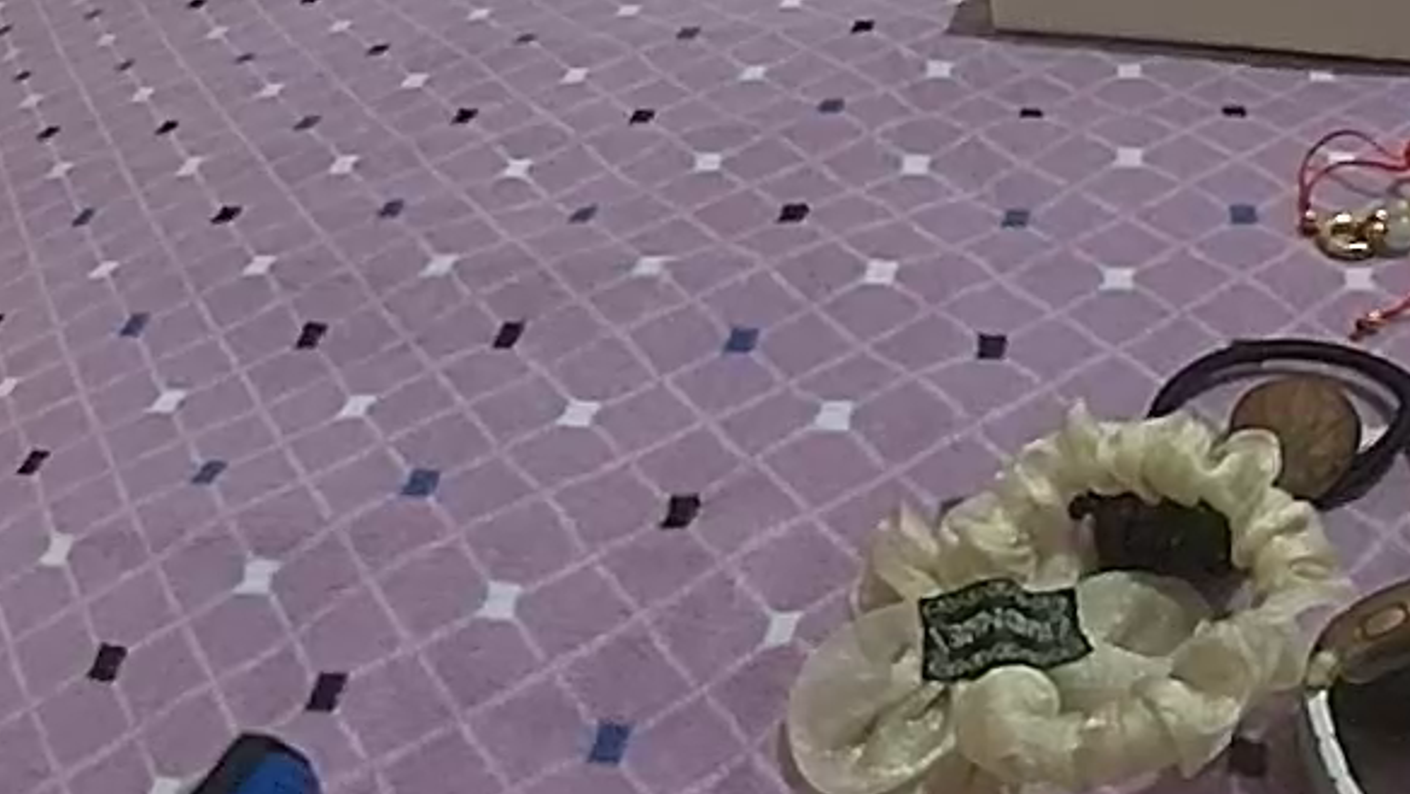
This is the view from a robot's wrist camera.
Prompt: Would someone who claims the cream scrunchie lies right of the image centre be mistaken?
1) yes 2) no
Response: 2

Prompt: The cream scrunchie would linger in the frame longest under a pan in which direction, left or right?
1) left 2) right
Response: 2

